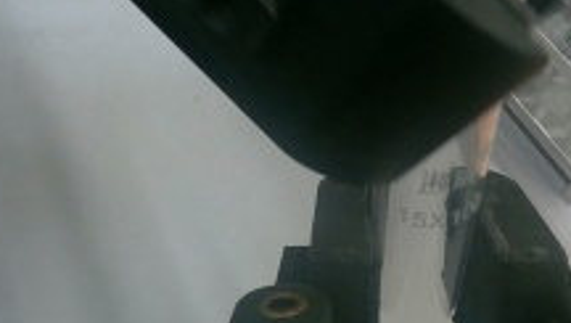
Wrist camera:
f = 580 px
Report the depth value at the point at column 51, row 11.
Options: 0.534 m | 0.120 m | 0.253 m | 0.057 m
Answer:
0.253 m
Depth-wise, which is further back, the point at column 564, row 231 or the point at column 469, row 292?
Options: the point at column 564, row 231 | the point at column 469, row 292
Answer:
the point at column 564, row 231
Tell me the distance from the camera to the point at column 418, row 316.
Options: 0.046 m | 0.179 m | 0.352 m | 0.091 m
Answer:
0.091 m
Tell me which of the point at column 247, row 168 and the point at column 548, row 242 is more distant from the lens.
Options: the point at column 548, row 242 | the point at column 247, row 168
Answer:
the point at column 247, row 168
how far away is the point at column 130, row 276 from the camera in this shot
Options: 0.183 m | 0.317 m
Answer:
0.183 m
Estimate the distance that separates the point at column 130, row 276 and the point at column 418, row 316.
Options: 0.116 m | 0.065 m
Answer:
0.116 m
